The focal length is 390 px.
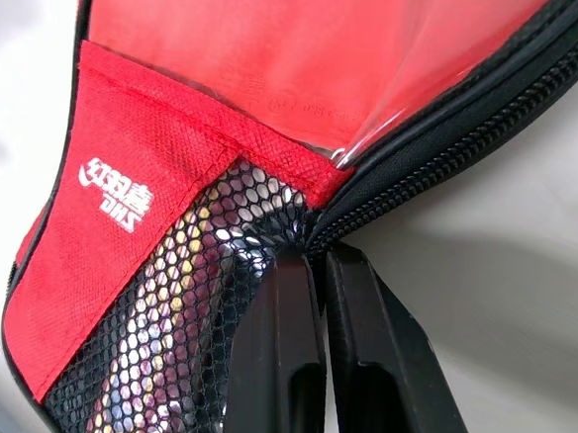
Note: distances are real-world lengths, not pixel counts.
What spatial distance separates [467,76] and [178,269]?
8.3cm

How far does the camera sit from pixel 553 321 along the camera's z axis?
0.088 meters

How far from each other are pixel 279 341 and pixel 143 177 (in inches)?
2.90

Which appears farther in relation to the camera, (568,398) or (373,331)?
(568,398)

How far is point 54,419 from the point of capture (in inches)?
4.96

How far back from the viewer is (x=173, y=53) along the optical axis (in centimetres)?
12.1

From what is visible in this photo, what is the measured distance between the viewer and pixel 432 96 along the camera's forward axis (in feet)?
0.250

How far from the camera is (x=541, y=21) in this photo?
0.067 m

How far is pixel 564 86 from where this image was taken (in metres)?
0.067

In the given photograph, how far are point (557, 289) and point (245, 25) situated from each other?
0.339 feet

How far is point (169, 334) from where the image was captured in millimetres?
108

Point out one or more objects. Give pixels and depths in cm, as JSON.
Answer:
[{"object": "case", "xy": [172, 192], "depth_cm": 10.8}, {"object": "black zip", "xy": [459, 143], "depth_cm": 7.3}]

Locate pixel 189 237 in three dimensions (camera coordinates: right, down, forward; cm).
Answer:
(-2.7, 0.6, 10.6)

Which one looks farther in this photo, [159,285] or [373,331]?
[159,285]

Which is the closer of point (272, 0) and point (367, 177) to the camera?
point (367, 177)

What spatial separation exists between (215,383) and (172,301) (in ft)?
0.082

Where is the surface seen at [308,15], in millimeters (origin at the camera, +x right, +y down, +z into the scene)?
(5, -52, 102)

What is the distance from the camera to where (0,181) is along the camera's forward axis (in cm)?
19.4
